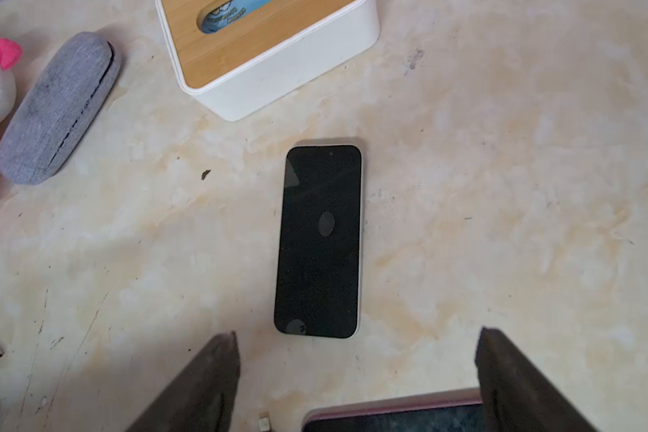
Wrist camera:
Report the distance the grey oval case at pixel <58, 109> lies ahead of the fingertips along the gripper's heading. 265 millimeters
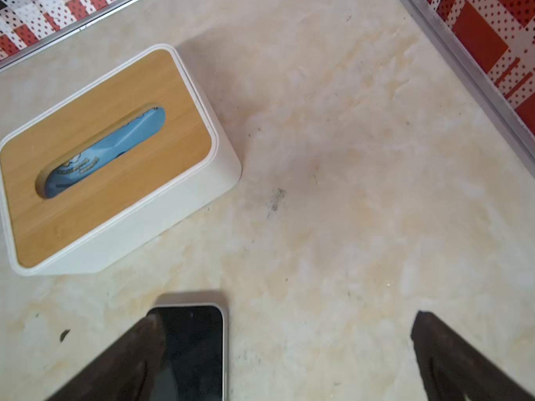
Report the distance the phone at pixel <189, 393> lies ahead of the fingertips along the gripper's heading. 55 millimeters
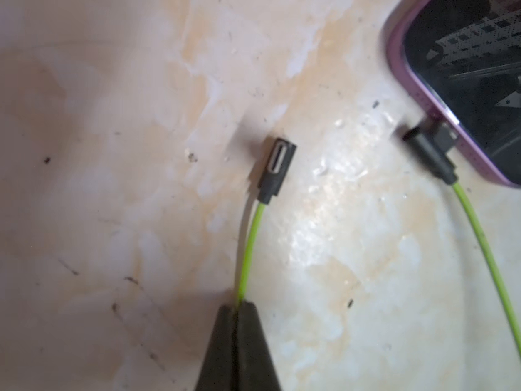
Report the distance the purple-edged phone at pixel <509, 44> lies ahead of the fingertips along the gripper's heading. 35 millimeters
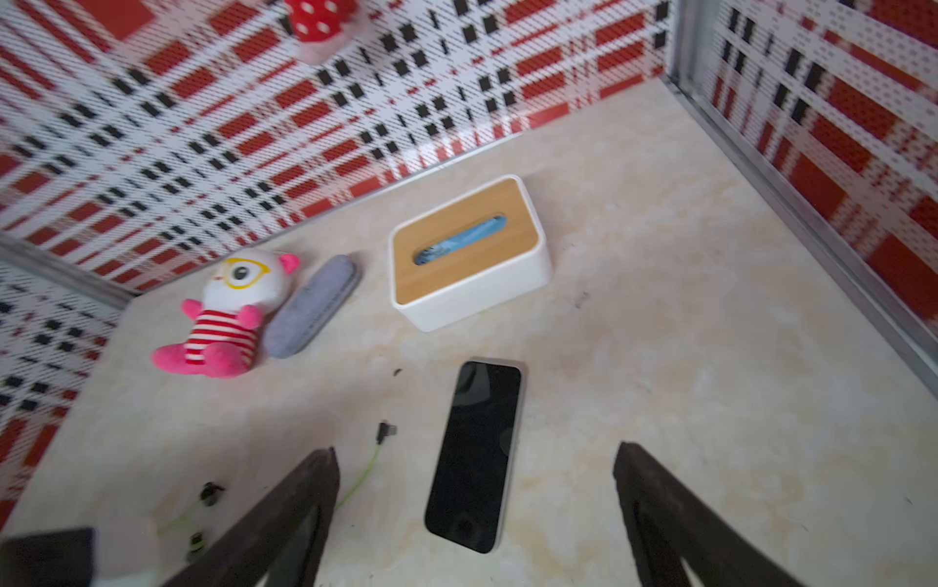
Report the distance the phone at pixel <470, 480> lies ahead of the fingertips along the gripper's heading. 132 millimeters
